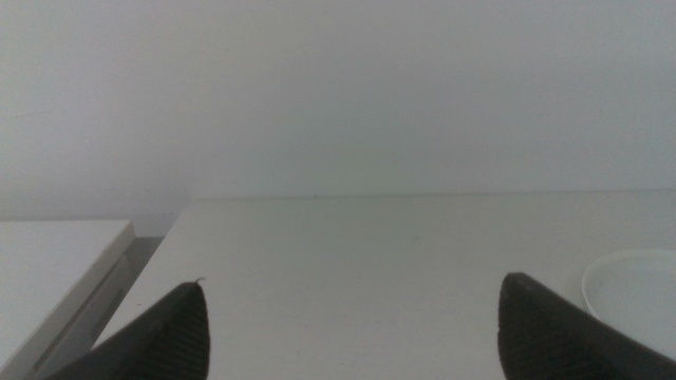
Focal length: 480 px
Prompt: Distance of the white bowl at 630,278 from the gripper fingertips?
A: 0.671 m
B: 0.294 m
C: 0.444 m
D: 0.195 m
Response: C

